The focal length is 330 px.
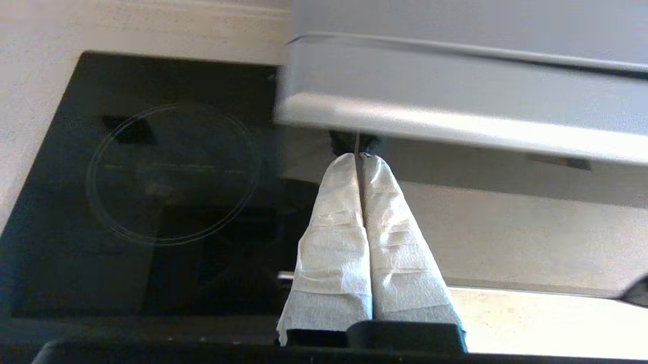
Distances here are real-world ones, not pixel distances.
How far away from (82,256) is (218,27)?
329 mm

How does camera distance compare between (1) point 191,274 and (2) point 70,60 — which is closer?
(1) point 191,274

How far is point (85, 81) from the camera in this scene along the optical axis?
39.9 cm

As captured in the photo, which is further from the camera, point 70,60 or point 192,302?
point 70,60

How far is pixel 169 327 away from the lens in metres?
0.293

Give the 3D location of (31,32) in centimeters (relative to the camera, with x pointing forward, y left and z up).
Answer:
(42.9, 38.9, 20.1)

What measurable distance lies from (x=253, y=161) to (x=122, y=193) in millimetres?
140

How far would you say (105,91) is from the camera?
1.295ft

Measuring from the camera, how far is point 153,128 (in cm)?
37.8

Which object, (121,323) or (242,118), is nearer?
(121,323)

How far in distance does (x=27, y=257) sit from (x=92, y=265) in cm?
6.2

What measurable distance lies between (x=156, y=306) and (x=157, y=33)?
35.2cm

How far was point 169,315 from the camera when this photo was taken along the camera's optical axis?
0.297 meters

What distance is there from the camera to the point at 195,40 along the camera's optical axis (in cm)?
43.8

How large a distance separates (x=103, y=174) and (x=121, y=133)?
0.052m

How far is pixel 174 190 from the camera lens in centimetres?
34.8

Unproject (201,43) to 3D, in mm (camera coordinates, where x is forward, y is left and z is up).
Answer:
(436, 166, 188)

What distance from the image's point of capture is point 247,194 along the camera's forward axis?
352 millimetres

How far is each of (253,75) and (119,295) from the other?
0.948 ft

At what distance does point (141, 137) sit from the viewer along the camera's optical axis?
372 mm

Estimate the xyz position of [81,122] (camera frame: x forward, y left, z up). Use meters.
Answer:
(0.375, 0.282, 0.071)
